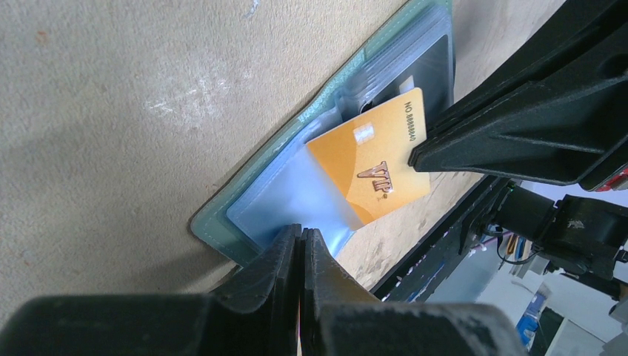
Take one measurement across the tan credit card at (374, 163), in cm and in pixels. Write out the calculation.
Real size ≈ 4.9 cm
Opposite edges: (335, 183), (425, 138)
Apparent size = √((425 - 335)² + (183 - 138)²) = 101 px
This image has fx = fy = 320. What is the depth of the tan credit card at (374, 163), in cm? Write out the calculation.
Distance from the camera = focal length × real size / apparent size = 320 × 4.9 / 101 = 15.5 cm
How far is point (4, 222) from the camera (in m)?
0.078
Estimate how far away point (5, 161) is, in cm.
7.3
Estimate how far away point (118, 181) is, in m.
0.093
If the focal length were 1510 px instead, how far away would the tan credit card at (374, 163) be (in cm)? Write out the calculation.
Distance from the camera = focal length × real size / apparent size = 1510 × 4.9 / 101 = 73.3 cm
